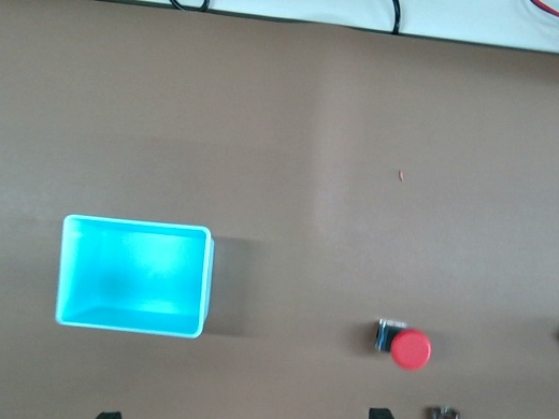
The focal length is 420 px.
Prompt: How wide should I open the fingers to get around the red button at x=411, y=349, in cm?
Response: 3.9 cm

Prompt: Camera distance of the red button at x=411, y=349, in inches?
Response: 16.1 in

